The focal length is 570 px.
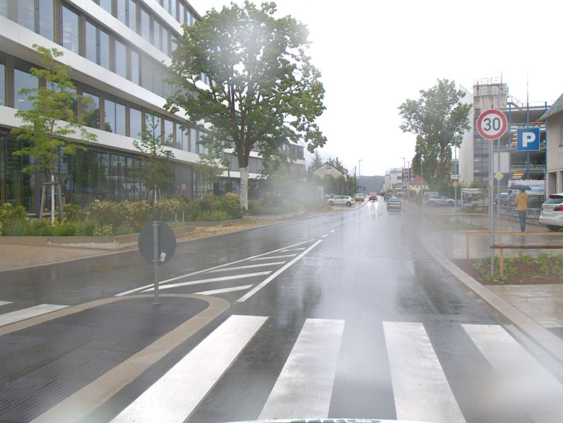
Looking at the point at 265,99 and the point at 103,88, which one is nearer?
the point at 265,99

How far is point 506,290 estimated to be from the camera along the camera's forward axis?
9.42 metres

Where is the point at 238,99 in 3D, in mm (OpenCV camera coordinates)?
(-2611, -6524, 34929)

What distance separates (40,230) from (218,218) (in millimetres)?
11857

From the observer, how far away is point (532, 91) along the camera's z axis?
11.1m

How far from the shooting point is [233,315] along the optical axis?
23.7ft

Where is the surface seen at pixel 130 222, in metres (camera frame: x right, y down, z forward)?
(-5.38, 0.38, 20.56)

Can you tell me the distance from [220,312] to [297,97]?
3016cm

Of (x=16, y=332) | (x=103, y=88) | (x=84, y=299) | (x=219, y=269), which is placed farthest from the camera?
(x=103, y=88)

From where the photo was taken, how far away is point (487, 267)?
1166 cm

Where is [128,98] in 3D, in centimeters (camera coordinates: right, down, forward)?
(-1370, -965, 5145)

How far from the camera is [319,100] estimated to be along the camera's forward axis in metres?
37.1

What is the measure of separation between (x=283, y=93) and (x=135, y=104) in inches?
948

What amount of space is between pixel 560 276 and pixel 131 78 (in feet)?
142

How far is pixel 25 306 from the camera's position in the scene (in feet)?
24.9

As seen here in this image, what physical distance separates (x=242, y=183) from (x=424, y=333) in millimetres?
33365

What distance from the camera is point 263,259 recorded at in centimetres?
1349

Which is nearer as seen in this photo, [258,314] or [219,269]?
[258,314]

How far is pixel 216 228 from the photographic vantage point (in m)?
23.9

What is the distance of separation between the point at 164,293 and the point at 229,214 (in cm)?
2139

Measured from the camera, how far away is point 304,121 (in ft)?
131

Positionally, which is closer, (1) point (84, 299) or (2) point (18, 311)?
(2) point (18, 311)

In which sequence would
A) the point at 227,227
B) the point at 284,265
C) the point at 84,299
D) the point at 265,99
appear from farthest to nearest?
the point at 265,99 → the point at 227,227 → the point at 284,265 → the point at 84,299
